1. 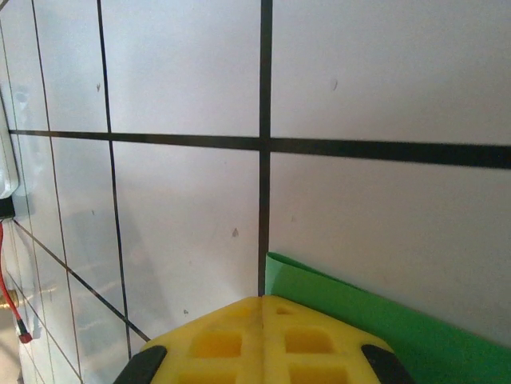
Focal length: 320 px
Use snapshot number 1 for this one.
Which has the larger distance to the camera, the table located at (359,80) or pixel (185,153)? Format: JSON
{"answer": "pixel (185,153)"}

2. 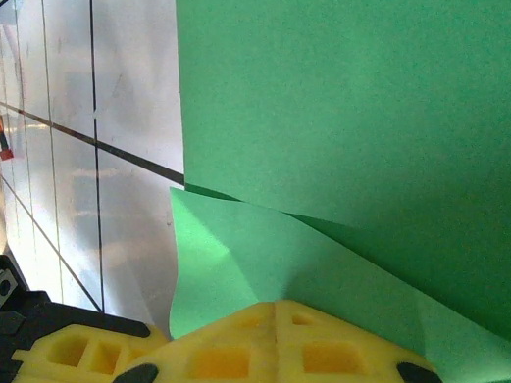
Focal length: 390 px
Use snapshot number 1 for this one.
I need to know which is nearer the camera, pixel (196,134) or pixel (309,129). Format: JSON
{"answer": "pixel (309,129)"}

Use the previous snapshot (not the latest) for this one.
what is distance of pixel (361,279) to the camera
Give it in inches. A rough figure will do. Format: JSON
{"answer_in": 3}

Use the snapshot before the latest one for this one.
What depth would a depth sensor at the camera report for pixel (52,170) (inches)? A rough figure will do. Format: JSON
{"answer_in": 9}

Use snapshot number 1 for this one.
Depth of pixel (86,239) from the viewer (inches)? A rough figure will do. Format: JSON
{"answer_in": 8}

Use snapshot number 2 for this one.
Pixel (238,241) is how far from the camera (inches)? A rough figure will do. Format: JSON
{"answer_in": 4}

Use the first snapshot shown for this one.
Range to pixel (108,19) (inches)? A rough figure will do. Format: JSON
{"answer_in": 5}

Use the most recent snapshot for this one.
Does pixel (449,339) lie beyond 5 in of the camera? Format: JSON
{"answer": false}

